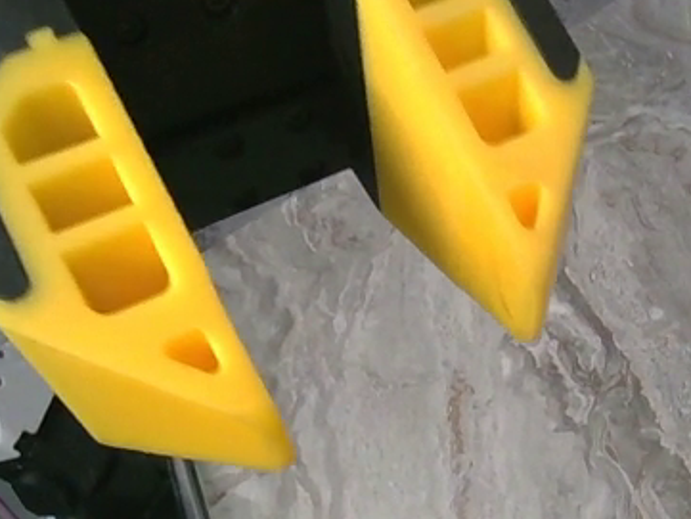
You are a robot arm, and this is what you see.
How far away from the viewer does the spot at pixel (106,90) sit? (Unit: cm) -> roughly 11 centimeters
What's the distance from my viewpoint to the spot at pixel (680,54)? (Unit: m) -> roughly 0.70 meters
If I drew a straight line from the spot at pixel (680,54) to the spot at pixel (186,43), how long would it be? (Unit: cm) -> roughly 67 centimeters
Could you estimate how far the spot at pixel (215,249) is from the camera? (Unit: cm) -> roughly 79 centimeters
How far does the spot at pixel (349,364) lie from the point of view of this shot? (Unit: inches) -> roughly 24 inches
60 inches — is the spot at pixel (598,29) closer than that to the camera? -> yes
